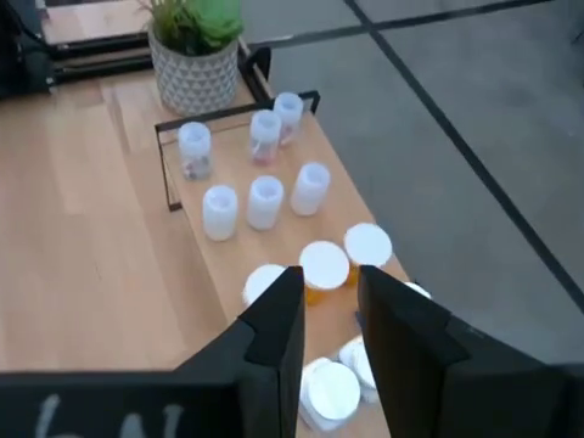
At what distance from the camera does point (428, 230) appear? 159.0 cm
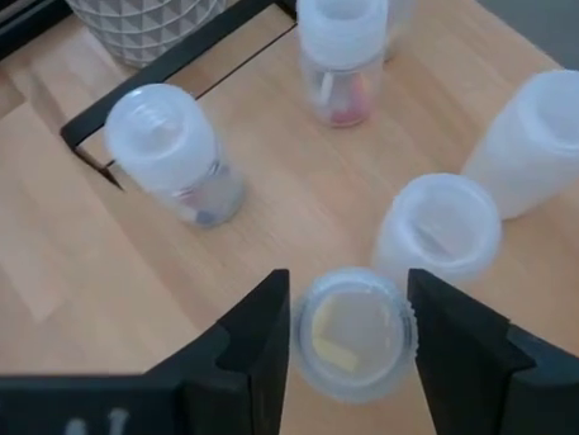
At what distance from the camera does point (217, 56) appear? 21.0 cm
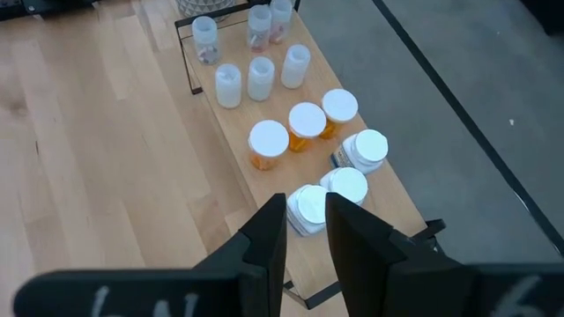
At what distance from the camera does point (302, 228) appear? 31.0 cm
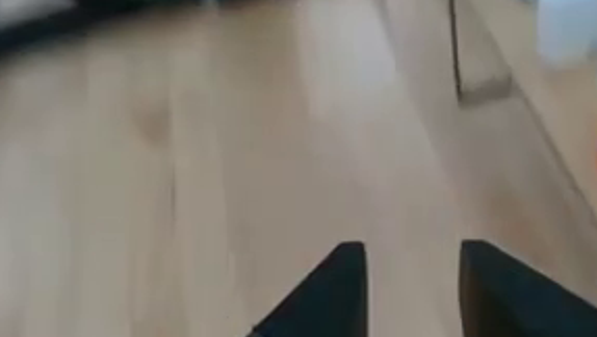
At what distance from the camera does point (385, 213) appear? 56.0 cm
